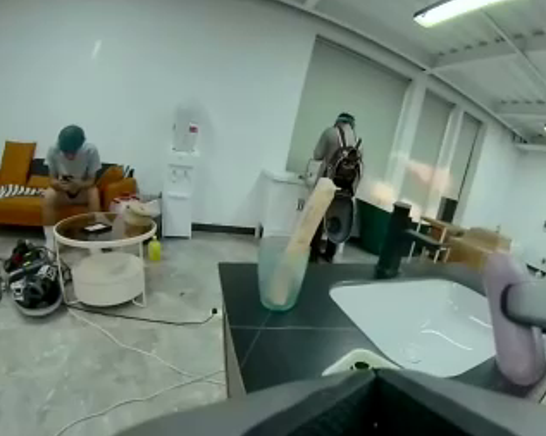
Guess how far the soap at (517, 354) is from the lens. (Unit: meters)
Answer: ~0.09 metres
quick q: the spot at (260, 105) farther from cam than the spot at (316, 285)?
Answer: yes
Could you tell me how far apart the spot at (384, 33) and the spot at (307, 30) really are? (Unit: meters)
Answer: ~0.91 metres
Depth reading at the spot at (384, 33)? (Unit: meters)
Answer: ~2.58 metres
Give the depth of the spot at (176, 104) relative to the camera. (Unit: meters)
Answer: ~2.62 metres
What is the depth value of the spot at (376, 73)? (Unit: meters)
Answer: ~2.96 metres
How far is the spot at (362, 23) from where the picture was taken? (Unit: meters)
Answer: ~2.51 metres
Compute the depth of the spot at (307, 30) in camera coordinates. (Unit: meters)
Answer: ~2.66 metres
